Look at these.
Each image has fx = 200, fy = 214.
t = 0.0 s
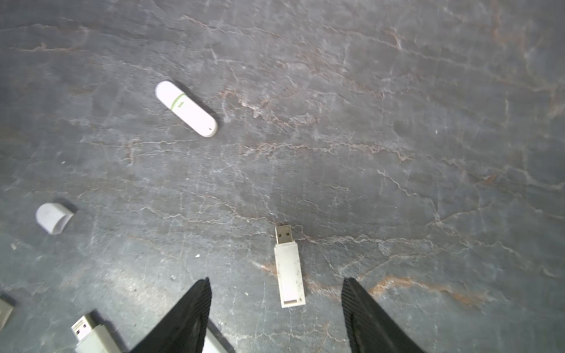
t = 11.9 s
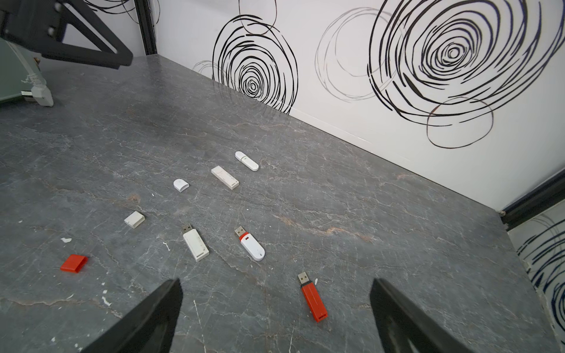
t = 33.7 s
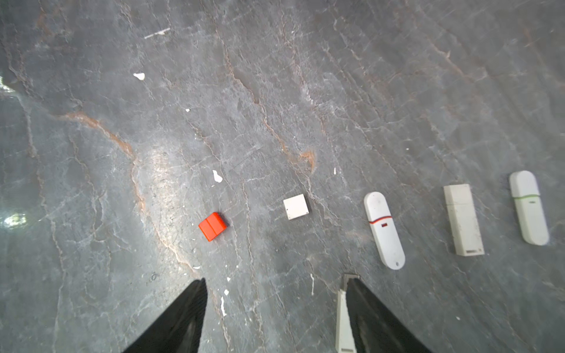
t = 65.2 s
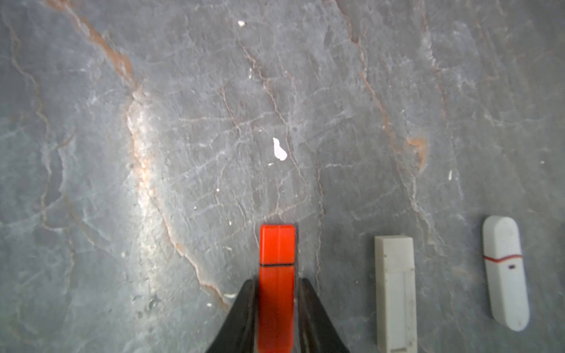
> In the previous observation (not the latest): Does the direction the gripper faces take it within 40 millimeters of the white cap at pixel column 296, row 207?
Yes.
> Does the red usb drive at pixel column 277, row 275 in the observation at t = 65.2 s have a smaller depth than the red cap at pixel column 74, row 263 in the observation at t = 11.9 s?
Yes.
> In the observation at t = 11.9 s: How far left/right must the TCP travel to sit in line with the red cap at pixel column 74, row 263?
230 millimeters to the left.
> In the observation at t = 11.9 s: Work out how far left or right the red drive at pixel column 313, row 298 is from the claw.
45 millimeters to the right.
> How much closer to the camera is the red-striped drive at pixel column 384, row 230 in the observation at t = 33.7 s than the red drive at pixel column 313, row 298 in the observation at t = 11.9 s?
83 millimeters.
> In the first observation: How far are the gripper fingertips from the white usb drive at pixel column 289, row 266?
Approximately 53 millimeters.
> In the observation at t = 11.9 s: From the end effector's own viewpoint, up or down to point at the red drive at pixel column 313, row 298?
Down.
